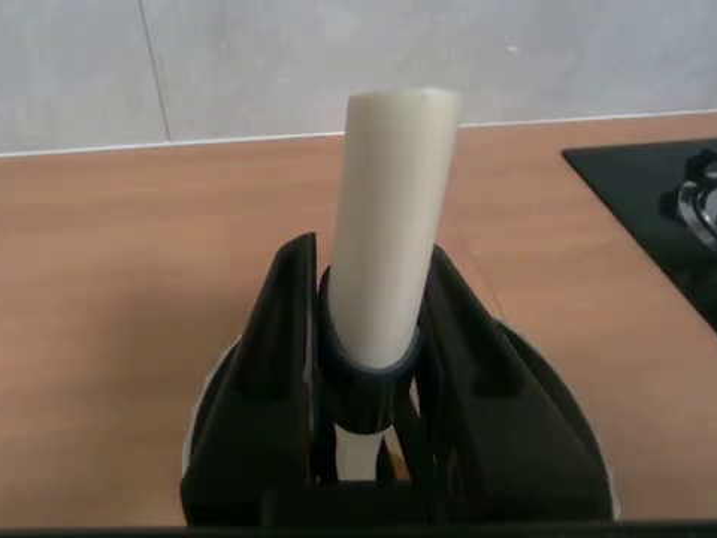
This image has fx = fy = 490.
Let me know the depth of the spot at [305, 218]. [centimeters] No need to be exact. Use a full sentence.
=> From where the picture was taken, the spot at [305, 218] is about 50 cm away.
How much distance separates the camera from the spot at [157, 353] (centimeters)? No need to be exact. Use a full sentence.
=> Along the camera's viewing axis, the spot at [157, 353] is 38 cm out.
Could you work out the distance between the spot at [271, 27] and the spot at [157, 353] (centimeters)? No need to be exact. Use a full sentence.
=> In the real scene, the spot at [271, 27] and the spot at [157, 353] are separated by 35 cm, point to point.
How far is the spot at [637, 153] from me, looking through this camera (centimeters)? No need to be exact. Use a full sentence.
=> The spot at [637, 153] is at a depth of 62 cm.
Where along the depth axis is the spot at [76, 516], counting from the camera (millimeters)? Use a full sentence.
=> The range from the camera to the spot at [76, 516] is 291 mm.
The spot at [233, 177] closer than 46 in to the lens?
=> yes
